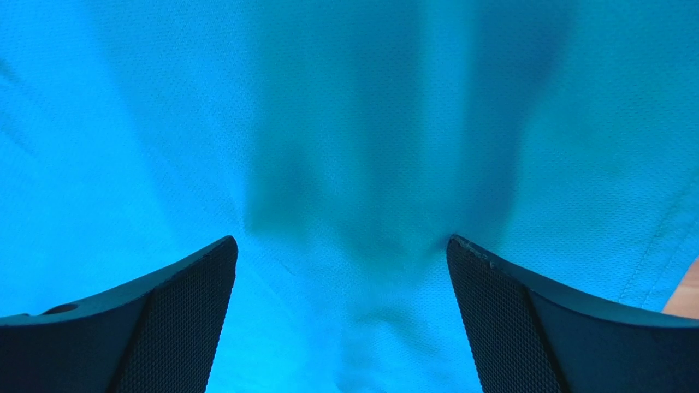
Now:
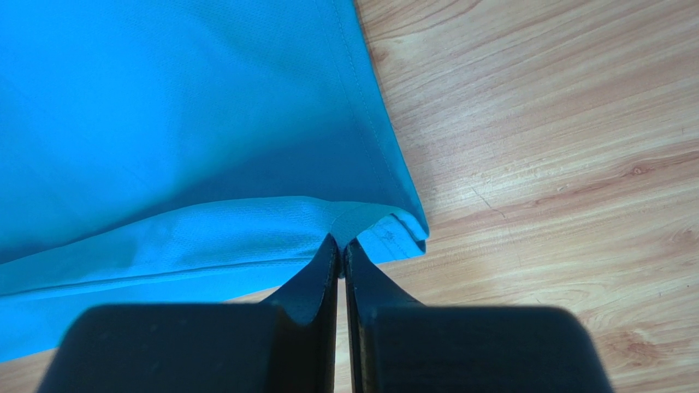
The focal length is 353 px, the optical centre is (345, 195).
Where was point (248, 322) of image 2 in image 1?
on the gripper
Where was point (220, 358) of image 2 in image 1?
on the gripper
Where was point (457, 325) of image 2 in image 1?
on the gripper
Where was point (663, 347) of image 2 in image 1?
out of view
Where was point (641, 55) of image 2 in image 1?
out of view
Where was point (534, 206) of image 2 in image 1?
out of view
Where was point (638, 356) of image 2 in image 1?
out of view
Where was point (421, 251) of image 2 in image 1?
out of view
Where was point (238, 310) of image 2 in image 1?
on the gripper
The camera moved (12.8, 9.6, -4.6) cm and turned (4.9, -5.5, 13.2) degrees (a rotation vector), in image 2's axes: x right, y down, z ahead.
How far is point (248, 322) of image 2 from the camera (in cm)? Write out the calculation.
Match in image 1: it moves with the camera, so can't triangulate
Estimated depth ≈ 3.3 cm
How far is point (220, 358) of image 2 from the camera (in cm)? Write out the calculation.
Match in image 1: it moves with the camera, so can't triangulate
Estimated depth ≈ 3.0 cm
